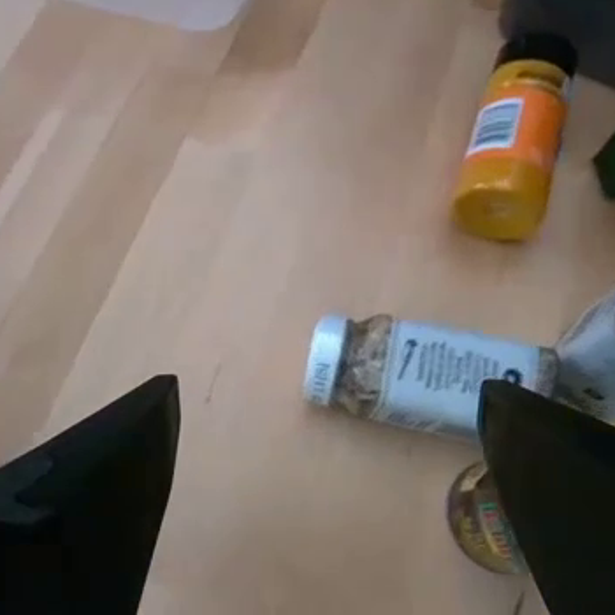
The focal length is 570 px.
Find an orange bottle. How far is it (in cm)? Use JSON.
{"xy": [501, 192], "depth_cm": 28.5}
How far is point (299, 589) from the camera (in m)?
0.260
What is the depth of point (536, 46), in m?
0.314
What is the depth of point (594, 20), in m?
0.330
